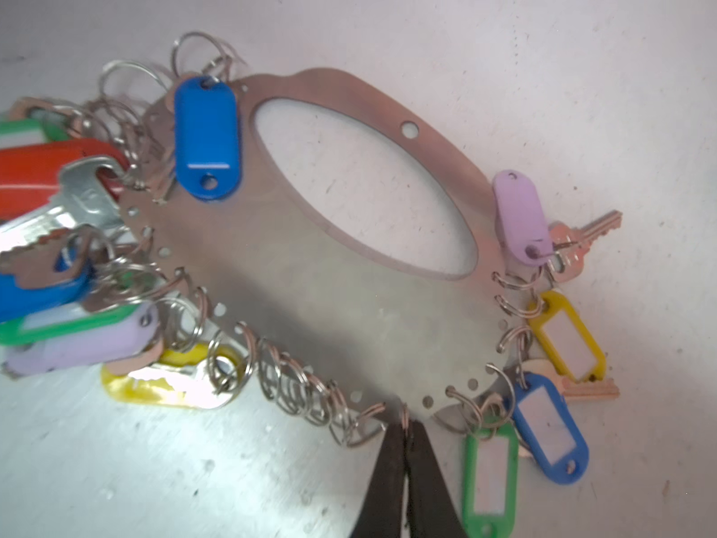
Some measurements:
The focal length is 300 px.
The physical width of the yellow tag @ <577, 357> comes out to 23 mm.
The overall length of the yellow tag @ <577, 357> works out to 40 mm.
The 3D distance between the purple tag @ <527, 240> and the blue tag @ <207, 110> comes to 144 mm.
